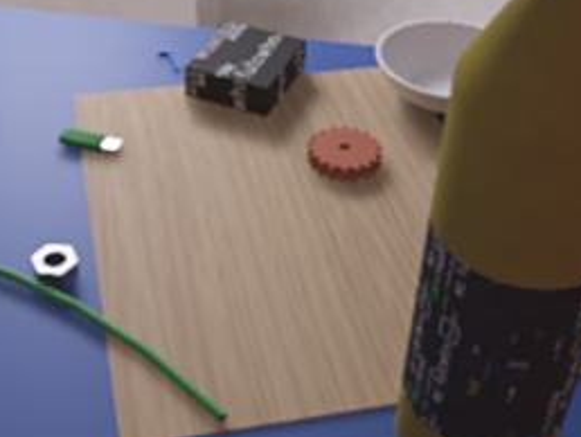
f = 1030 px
> Identify the one closer to the camera: the gear @ x=343, y=154 or the surface at x=483, y=289.
surface at x=483, y=289
> Under 60 centimetres from the camera, the surface at x=492, y=203? True or false?
true
> depth of the nut @ x=59, y=260
Give it in cm. Digits only.
67.0
> The surface at x=262, y=165 or the surface at x=503, y=34: which one is nearer the camera?
surface at x=503, y=34
> From the surface at x=555, y=309, how far is the surface at x=503, y=34? Give it in cm. Digits only.
12.8
> Compare the surface at x=253, y=10 with the surface at x=555, y=309: which one is closer to the camera?
surface at x=555, y=309
